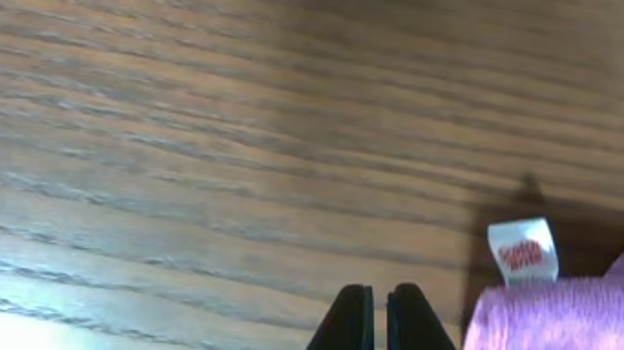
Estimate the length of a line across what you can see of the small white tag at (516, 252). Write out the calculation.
Actual size ~ 1.8 cm
Edge pixels: (494, 256), (554, 247)
Size in pixels = sqrt((554 - 494)**2 + (256 - 247)**2) = 61 px
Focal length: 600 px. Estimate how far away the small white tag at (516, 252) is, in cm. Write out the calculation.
Distance = focal length * actual size / size in pixels = 600 * 1.8 / 61 = 17.7 cm
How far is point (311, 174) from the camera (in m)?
0.175
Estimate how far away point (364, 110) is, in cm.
17.9
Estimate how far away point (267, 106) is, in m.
0.172
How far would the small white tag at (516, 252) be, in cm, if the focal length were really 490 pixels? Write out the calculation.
Distance = focal length * actual size / size in pixels = 490 * 1.8 / 61 = 14.5 cm
